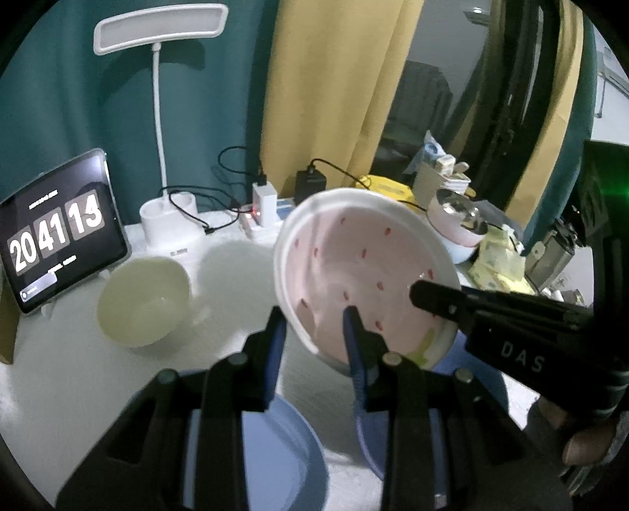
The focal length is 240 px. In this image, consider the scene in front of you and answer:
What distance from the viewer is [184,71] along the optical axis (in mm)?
217

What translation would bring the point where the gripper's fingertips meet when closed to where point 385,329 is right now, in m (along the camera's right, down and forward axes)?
(0.052, 0.018, 0.029)

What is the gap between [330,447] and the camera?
18.2 cm

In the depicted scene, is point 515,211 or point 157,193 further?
point 515,211

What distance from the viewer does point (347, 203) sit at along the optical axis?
16.1 cm

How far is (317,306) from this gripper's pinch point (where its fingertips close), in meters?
0.031

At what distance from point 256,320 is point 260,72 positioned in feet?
1.189

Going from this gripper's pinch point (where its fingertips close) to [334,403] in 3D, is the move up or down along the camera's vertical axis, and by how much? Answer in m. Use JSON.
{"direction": "down", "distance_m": 0.123}

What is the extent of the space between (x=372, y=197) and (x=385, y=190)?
30.5 centimetres

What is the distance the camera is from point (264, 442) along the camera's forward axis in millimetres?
171

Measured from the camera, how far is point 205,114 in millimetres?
288

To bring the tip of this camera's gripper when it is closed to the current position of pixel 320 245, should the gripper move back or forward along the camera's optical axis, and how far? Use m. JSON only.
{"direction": "forward", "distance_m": 0.038}

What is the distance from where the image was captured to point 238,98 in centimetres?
30.6

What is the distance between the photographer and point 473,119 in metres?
0.854

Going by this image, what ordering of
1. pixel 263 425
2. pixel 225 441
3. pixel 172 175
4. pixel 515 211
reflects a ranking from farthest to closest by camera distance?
pixel 515 211, pixel 172 175, pixel 263 425, pixel 225 441

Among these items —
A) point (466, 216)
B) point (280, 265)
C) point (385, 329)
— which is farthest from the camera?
point (466, 216)

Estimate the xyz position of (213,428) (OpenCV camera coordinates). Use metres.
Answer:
(-0.026, 0.045, 0.046)

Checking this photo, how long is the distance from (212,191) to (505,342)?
429 mm

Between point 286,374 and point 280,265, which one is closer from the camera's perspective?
point 280,265

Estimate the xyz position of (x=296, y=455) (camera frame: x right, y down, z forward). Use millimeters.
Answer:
(-15, 181, 160)

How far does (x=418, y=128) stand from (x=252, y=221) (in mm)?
927

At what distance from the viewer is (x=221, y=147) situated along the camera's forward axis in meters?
0.346

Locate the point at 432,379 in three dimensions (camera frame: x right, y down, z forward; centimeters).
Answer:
(4.2, 4.4, 6.9)

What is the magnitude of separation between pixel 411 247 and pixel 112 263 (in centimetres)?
39.0

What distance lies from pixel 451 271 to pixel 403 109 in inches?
37.26

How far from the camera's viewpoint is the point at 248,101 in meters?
0.321

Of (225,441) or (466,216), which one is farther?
(466,216)
